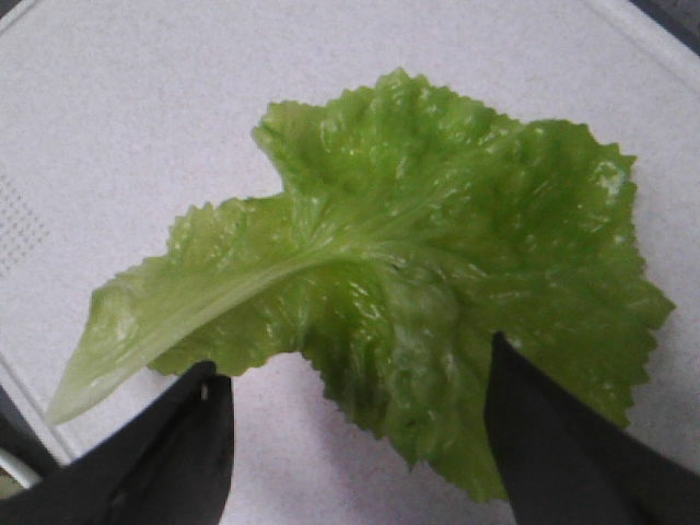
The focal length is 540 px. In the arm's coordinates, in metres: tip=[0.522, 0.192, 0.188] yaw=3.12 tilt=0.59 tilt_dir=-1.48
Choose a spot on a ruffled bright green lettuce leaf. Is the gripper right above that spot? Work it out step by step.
Ruffled bright green lettuce leaf: pixel (435, 223)
Where the gripper would land: (370, 392)
Offset right in the picture ≈ 0.021 m
Offset up in the picture ≈ 0.047 m
Picture right, in the arm's axes = (cos(yaw), sin(yaw)) = (cos(3.12), sin(3.12)) = (-1.000, 0.022)
Picture up, in the arm's axes = (-sin(yaw), cos(yaw)) = (-0.022, -1.000)
Move = offset right · picture right + offset up · picture up = 0.021 · (-1.000, 0.022) + 0.047 · (-0.022, -1.000) = (-0.022, -0.047) m
New position = tip + move = (0.522, 0.192) + (-0.022, -0.047) = (0.500, 0.145) m
Length of the move = √((-0.022)² + (-0.047)²) = 0.052 m
Lined up (within 0.02 m)? 0.052 ≥ 0.02, so no
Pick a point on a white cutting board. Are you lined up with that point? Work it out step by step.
White cutting board: pixel (132, 101)
Where the gripper would land: (370, 392)
Offset right in the picture ≈ -0.083 m
Offset up in the picture ≈ 0.102 m
Picture right, in the arm's axes = (cos(yaw), sin(yaw)) = (cos(3.12), sin(3.12)) = (-1.000, 0.022)
Picture up, in the arm's axes = (-sin(yaw), cos(yaw)) = (-0.022, -1.000)
Move = offset right · picture right + offset up · picture up = -0.083 · (-1.000, 0.022) + 0.102 · (-0.022, -1.000) = (0.081, -0.104) m
New position = tip + move = (0.522, 0.192) + (0.081, -0.104) = (0.603, 0.088) m
Length of the move = √(0.081² + (-0.104)²) = 0.132 m
Lined up (within 0.02 m)? 0.132 ≥ 0.02, so no
